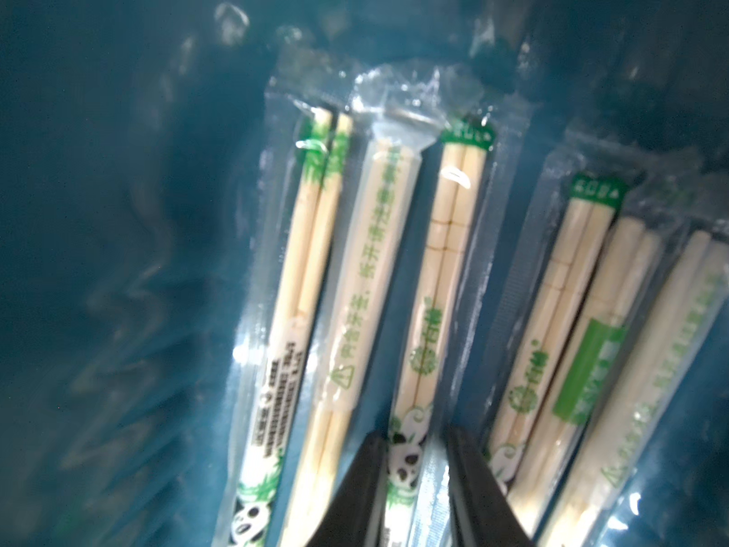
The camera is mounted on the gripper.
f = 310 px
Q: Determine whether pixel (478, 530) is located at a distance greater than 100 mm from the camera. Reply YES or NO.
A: NO
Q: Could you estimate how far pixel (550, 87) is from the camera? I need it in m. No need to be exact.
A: Estimated at 0.07 m.
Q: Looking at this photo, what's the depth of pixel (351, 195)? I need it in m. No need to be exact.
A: That's 0.08 m.
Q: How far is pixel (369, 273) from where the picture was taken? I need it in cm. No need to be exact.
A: Roughly 8 cm from the viewpoint.
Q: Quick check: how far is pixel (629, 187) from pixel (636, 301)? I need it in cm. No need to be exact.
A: roughly 3 cm
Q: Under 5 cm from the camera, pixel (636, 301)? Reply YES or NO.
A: NO
